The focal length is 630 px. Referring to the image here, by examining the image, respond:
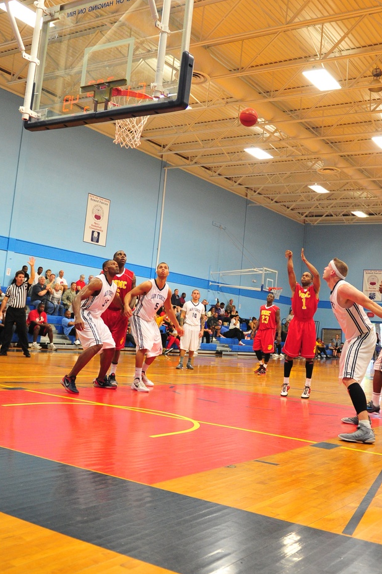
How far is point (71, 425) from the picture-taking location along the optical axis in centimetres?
559

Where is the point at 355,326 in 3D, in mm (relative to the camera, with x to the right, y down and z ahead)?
(1679, 395, 6315)

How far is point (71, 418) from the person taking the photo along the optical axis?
5914 mm

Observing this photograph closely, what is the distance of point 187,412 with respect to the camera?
703cm

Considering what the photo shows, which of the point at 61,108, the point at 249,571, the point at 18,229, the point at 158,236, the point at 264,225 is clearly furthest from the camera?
the point at 264,225

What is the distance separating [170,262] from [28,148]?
816 cm

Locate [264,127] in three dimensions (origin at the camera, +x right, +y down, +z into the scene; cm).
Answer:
(259, -562, 2164)

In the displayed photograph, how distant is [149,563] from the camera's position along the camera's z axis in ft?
8.53

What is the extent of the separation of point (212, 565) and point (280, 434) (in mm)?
3537

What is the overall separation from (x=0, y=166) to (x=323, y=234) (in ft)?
68.4

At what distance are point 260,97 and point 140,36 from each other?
12076 mm

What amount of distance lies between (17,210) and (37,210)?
85cm

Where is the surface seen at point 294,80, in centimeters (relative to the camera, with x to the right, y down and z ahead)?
(308, -615, 1826)

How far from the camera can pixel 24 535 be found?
9.25 ft

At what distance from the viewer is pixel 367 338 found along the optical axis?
627 centimetres

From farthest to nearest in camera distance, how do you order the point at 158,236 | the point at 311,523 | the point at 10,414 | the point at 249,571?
1. the point at 158,236
2. the point at 10,414
3. the point at 311,523
4. the point at 249,571

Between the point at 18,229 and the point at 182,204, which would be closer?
the point at 18,229

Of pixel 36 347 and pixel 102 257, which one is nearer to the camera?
pixel 36 347

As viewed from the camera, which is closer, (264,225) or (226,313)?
(226,313)

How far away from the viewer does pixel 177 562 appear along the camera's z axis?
264 cm

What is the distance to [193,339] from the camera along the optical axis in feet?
49.2

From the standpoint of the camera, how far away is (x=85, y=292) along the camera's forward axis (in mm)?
7850

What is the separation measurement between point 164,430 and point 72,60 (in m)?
4.33
